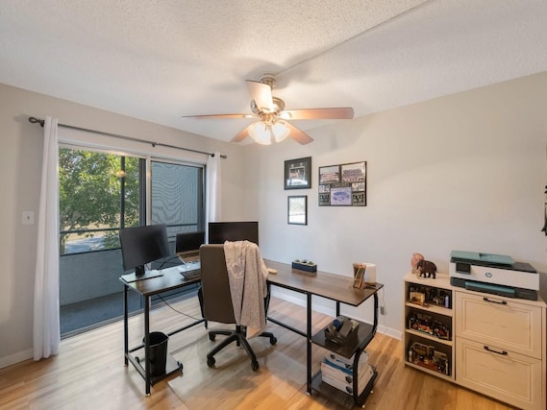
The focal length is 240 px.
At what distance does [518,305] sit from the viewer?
1716 mm

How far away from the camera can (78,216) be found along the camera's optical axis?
270cm

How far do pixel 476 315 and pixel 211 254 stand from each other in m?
2.07

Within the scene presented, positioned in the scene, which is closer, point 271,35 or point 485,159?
point 271,35

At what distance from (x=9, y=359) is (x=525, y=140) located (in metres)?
4.68

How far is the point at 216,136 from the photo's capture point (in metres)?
3.57

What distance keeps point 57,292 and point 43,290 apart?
10cm

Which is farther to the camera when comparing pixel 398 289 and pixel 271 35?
pixel 398 289

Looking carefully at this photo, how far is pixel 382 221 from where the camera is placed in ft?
8.73

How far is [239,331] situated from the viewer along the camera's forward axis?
7.71ft

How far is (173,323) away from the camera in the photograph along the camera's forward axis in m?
2.82

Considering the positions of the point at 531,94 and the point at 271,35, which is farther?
the point at 531,94

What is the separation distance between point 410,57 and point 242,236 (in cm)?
223

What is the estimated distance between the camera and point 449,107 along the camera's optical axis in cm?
228

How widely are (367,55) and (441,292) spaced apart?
2004mm

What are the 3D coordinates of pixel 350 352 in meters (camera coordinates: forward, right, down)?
(1.69, 0.53, 1.04)

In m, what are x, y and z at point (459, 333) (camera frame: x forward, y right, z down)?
(1.90, 1.44, 1.00)

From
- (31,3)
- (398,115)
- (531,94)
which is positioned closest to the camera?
(31,3)

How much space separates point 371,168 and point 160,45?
2278mm

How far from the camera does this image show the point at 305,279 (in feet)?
6.84

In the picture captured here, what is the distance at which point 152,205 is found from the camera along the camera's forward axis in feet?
10.2

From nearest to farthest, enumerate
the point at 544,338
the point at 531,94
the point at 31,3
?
1. the point at 31,3
2. the point at 544,338
3. the point at 531,94

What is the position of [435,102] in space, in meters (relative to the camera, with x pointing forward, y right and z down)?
(2.35, 1.56, -0.99)
